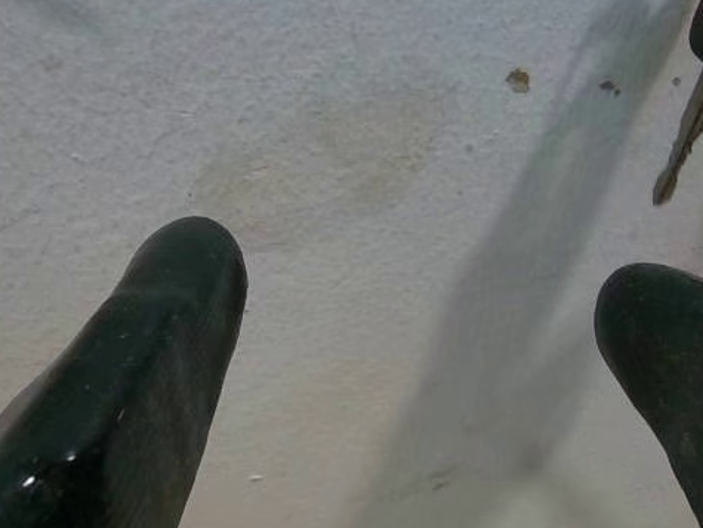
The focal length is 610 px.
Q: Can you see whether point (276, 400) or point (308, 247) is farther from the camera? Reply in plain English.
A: The farther one is point (276, 400).
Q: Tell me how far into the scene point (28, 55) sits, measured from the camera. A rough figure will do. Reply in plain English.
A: It's 144 mm away.
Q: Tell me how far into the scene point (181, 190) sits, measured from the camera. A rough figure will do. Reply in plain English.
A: Close to 173 mm.
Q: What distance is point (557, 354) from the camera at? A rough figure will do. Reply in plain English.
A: The camera is 250 mm from point (557, 354).
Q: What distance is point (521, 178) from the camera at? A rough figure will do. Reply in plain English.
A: Roughly 198 mm from the viewpoint.
